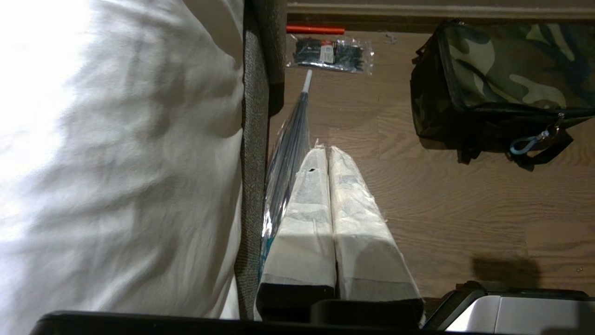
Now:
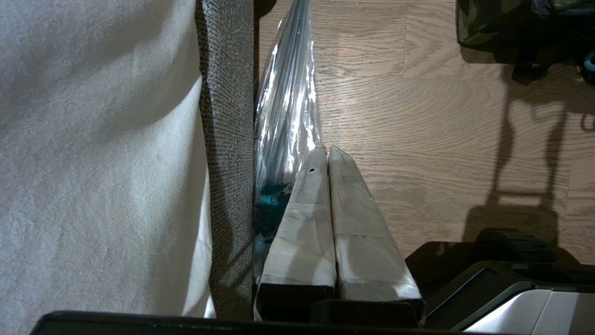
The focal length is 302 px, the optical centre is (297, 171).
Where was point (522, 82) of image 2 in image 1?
[469, 162]
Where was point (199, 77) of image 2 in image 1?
[241, 128]
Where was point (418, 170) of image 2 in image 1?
[398, 231]
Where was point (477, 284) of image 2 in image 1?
[447, 303]
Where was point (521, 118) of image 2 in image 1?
[475, 190]
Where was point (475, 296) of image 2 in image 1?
[446, 311]
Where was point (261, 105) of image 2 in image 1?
[269, 176]
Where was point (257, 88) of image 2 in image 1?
[266, 165]
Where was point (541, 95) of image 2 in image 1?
[486, 172]
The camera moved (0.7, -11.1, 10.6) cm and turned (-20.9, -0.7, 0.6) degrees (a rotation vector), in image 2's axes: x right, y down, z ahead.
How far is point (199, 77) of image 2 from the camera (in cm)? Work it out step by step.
Match in image 1: (241, 128)
Lens distortion: small
Corrected for the turn = (241, 128) rotated by (20.9, 0.7, -0.6) degrees = (237, 5)
Parallax in y = 5 - 77 = -72 px
Pixels from centre = 5 - 171 = -166 px
Depth = (focal length · move down - pixels from centre · move ahead) / parallax = (302 · (-11.1) - (-166) · 10.6) / (-72) = (-3352.2 - (-1759.6)) / (-72) = -1592.6 / (-72) = 22.1 cm
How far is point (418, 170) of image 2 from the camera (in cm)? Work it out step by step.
Match in image 1: (398, 231)
Lens distortion: small
Corrected for the turn = (398, 231) rotated by (20.9, 0.7, -0.6) degrees = (402, 119)
Parallax in y = 119 - 170 = -51 px
Pixels from centre = 119 - 171 = -52 px
Depth = (focal length · move down - pixels from centre · move ahead) / parallax = (302 · (-11.1) - (-52) · 10.6) / (-51) = (-3352.2 - (-551.2)) / (-51) = -2801 / (-51) = 54.9 cm
